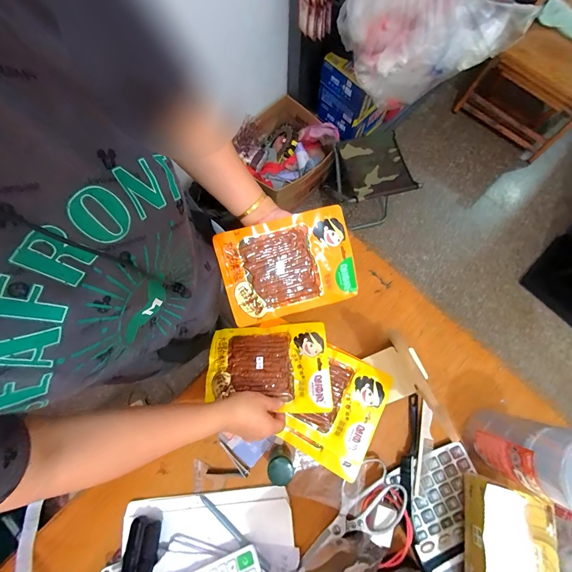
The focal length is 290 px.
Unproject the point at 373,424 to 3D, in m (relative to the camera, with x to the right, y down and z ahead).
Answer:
(0.153, 0.242, 0.501)

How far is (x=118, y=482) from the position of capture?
514 mm

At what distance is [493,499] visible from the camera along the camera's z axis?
419 mm

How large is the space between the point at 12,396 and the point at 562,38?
205.3 centimetres

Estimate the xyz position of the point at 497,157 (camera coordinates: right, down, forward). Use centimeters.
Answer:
(106.9, -64.8, 144.7)

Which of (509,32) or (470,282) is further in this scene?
(470,282)

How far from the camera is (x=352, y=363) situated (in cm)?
53.0

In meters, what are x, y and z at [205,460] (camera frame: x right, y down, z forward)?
(-0.143, 0.309, 0.508)

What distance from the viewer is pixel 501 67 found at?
4.035 ft

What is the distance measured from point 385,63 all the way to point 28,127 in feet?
3.067

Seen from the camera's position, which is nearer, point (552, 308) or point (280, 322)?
point (280, 322)

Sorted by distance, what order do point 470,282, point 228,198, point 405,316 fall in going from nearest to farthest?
point 228,198 → point 405,316 → point 470,282

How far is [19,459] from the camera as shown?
0.258m

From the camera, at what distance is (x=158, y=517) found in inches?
18.83

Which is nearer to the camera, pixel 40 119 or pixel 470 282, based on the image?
pixel 40 119

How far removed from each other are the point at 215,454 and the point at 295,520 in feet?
0.597

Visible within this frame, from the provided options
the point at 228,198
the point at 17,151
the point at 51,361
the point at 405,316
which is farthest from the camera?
the point at 405,316

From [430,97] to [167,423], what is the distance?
6.098 ft

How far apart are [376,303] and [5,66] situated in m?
0.561

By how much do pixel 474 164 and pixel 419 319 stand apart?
49.01 inches

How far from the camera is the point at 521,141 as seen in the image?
141.2 centimetres

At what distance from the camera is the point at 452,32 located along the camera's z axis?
68.9 cm

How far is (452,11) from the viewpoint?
658mm
